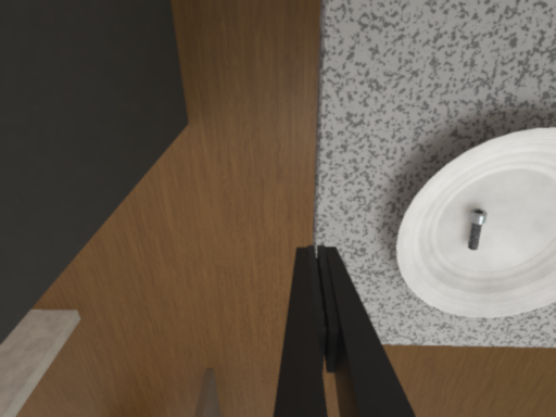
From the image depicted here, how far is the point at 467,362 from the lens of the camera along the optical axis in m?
1.672

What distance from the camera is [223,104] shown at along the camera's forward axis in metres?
1.119

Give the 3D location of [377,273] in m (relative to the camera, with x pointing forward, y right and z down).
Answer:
(0.340, 0.094, 0.061)

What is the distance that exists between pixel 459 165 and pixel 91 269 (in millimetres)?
1535

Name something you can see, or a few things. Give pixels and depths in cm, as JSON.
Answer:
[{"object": "plate", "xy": [506, 235], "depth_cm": 30.9}, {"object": "bolt", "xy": [476, 227], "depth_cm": 29.5}]

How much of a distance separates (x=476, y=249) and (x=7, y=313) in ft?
1.667

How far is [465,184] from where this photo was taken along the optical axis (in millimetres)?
285

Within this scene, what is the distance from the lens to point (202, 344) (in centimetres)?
168.1

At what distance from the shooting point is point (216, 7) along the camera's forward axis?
0.986 m

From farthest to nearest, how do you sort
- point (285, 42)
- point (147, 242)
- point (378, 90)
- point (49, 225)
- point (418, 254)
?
point (147, 242) → point (285, 42) → point (49, 225) → point (418, 254) → point (378, 90)

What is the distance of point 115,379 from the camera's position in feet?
6.032

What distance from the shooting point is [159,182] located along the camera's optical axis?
4.146 feet

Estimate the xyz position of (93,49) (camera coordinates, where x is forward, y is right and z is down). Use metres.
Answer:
(0.605, -0.310, -0.268)

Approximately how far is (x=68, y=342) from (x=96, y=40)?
1588mm

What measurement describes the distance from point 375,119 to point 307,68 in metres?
0.861

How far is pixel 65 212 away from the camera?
1.741 ft

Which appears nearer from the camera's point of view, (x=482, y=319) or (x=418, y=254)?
(x=418, y=254)

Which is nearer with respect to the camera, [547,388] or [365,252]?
[365,252]
